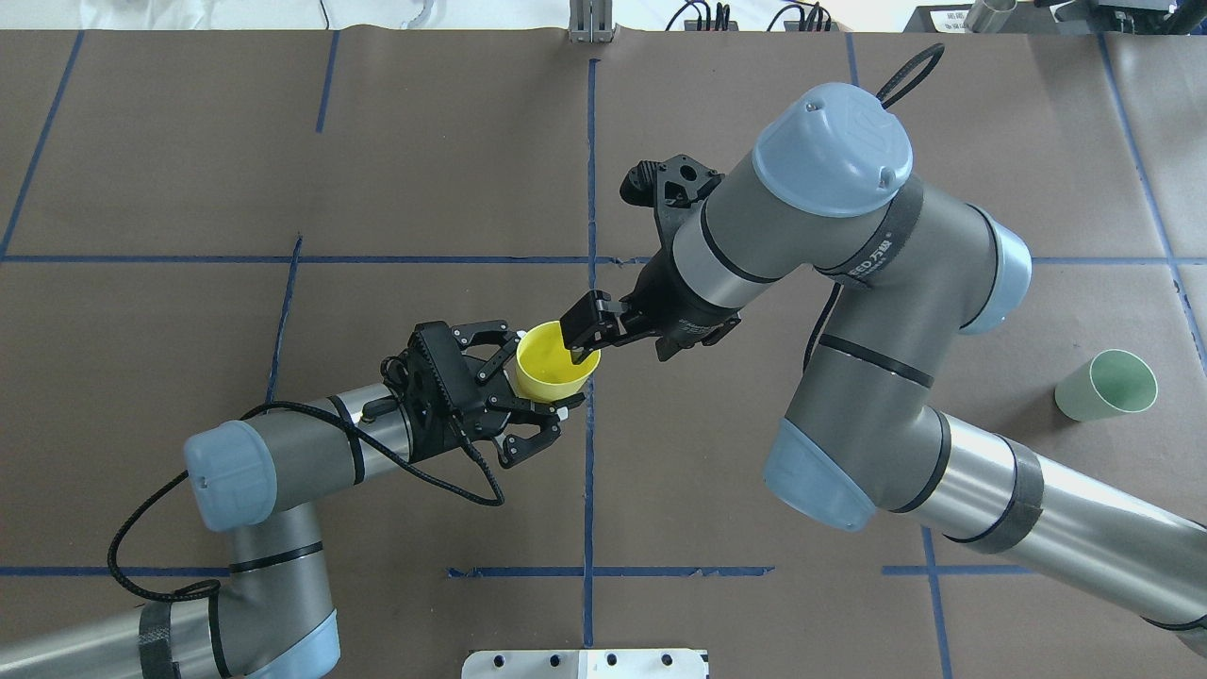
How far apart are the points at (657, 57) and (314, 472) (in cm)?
81.5
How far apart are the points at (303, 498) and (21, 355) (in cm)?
63.1
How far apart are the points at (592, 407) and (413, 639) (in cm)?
32.9
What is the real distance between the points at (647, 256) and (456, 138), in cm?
33.8
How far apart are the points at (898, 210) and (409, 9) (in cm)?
109.0
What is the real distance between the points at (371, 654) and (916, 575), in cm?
61.9
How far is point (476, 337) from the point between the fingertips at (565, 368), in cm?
9.6
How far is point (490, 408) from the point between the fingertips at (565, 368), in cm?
9.9
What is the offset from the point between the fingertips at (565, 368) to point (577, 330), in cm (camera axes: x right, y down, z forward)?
1.8, -3.6, -13.3
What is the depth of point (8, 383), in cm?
82.5
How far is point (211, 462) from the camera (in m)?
0.458
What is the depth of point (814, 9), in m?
1.129
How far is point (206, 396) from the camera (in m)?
0.825
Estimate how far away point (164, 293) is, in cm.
87.1
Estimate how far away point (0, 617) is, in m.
0.732
